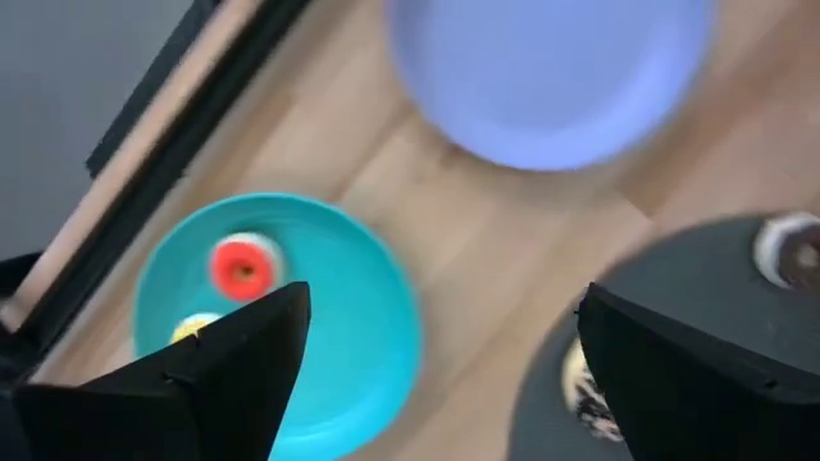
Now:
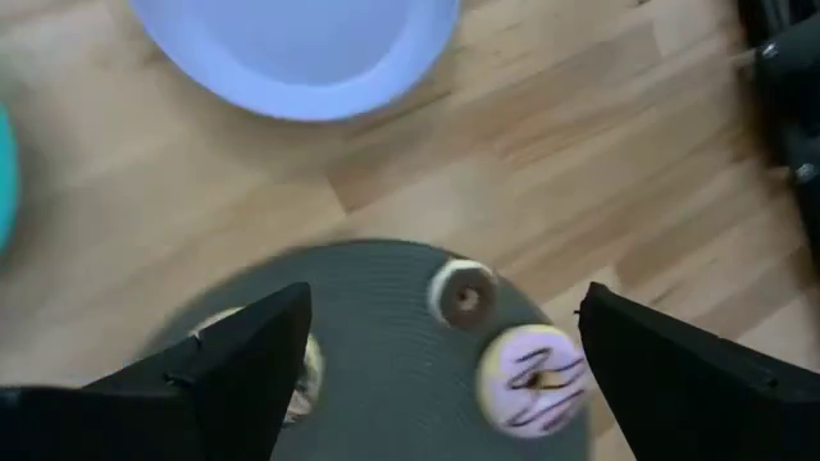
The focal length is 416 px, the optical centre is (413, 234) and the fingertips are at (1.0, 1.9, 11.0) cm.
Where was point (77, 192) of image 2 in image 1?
[440, 283]
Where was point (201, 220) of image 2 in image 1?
[532, 268]
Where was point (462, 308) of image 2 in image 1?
[803, 263]
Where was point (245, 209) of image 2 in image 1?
[561, 247]
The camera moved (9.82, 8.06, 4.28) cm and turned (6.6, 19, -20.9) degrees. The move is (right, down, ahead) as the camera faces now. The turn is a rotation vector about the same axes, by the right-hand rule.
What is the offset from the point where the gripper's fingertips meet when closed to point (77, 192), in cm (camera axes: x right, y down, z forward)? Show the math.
Same point in image 1: (440, 283)
Lens distortion: small
Without the rotation = (440, 283) rotated by (-6.6, -19, 20.9) degrees = (271, 316)
Parallax in x = 271 - 77 = 194 px
Pixels from centre = 271 - 413 = -142 px
Depth = (focal length * move right - pixels from centre * move ahead) / parallax = (416 * 9.82 - (-142) * 4.28) / 194 = (4085.12 - (-607.76)) / 194 = 4692.88 / 194 = 24.2 cm
Right of the camera ≈ -19.8 cm
Down from the camera ≈ -2.4 cm
Offset = (right, down, depth) - fingertips = (-19.8, -2.4, 24.2) - (1.0, 1.9, 11.0) = (-20.8, -4.3, 13.2) cm
Is that point where the fingertips would close? no
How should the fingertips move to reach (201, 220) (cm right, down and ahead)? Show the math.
Same point in image 1: (532, 268)
Lens distortion: small
Without the rotation = (532, 268) rotated by (-6.6, -19, 20.9) degrees = (366, 330)
Parallax in x = 366 - 201 = 165 px
Pixels from centre = 366 - 413 = -47 px
Depth = (focal length * move right - pixels from centre * move ahead) / parallax = (416 * 9.82 - (-47) * 4.28) / 165 = (4085.12 - (-201.16)) / 165 = 4286.28 / 165 = 26.0 cm
Right of the camera = (x - centre x) * depth / focal length = (201 - 413) * 26.0 / 416 = -13.2 cm
Down from the camera = (y - centre y) * depth / focal length = (220 - 234) * 26.0 / 416 = -0.9 cm
Offset = (right, down, depth) - fingertips = (-13.2, -0.9, 26.0) - (1.0, 1.9, 11.0) = (-14.2, -2.8, 15.0) cm
Is that point where the fingertips would close? no
